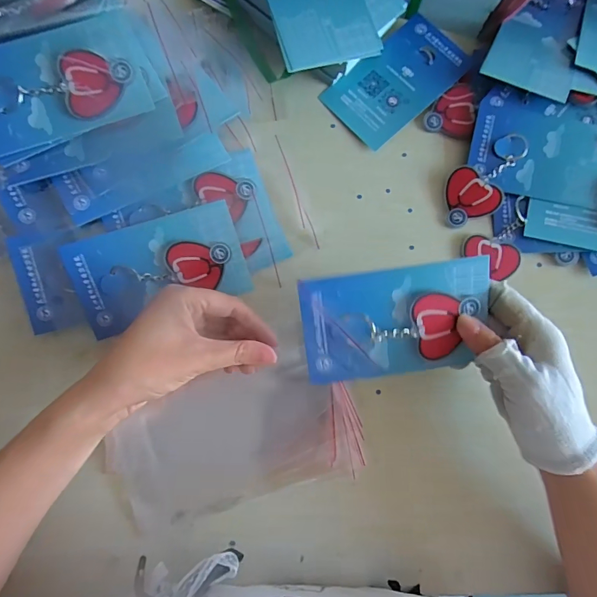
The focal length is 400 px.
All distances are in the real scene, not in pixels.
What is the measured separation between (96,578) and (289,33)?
17.92 inches

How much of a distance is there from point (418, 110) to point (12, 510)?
1.464ft

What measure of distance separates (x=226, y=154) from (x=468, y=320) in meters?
0.238

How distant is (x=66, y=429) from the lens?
246mm

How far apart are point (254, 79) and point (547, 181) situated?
28.7 cm

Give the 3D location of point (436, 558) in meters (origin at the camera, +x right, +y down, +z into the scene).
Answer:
(0.113, 0.213, 0.328)

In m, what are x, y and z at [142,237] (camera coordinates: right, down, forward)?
(-0.127, -0.050, 0.329)

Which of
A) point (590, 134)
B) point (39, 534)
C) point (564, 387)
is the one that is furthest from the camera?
point (590, 134)

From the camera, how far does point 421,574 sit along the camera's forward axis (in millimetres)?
324

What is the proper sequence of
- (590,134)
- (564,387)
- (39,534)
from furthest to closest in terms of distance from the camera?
(590,134) → (39,534) → (564,387)

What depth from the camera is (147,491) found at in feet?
1.065

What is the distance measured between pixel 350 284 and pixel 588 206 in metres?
0.250

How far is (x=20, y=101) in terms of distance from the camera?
301 mm

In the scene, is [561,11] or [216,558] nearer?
[216,558]

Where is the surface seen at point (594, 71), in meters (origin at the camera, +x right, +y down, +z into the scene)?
(0.273, -0.209, 0.367)

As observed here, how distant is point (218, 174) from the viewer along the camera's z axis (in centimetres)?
34.7

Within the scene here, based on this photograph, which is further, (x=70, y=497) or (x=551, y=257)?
(x=551, y=257)

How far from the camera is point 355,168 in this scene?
1.240 ft

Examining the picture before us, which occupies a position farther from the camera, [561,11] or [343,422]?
[561,11]

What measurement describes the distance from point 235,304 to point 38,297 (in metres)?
0.170

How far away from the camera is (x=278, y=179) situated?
14.01 inches

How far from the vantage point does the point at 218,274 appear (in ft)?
1.127

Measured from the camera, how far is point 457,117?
15.20 inches
